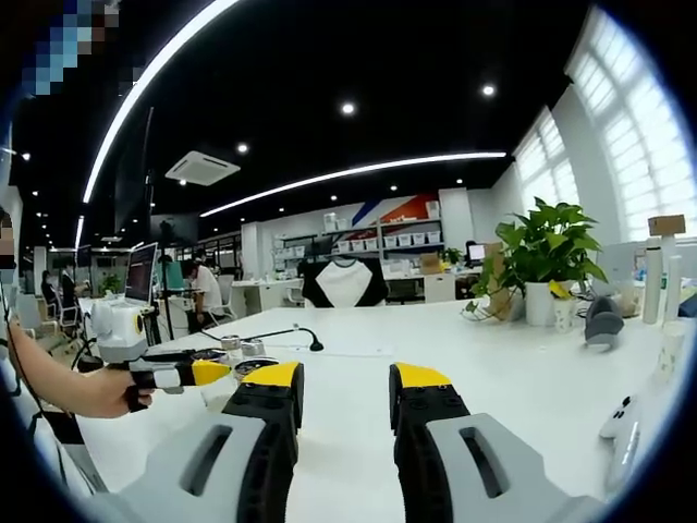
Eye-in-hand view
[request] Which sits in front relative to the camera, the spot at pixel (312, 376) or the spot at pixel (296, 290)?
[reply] It looks like the spot at pixel (312, 376) is nearer.
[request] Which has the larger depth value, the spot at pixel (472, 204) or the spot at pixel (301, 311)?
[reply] That's the spot at pixel (472, 204).
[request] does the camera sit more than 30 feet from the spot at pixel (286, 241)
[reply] No.
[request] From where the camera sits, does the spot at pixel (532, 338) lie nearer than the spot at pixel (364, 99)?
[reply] Yes.
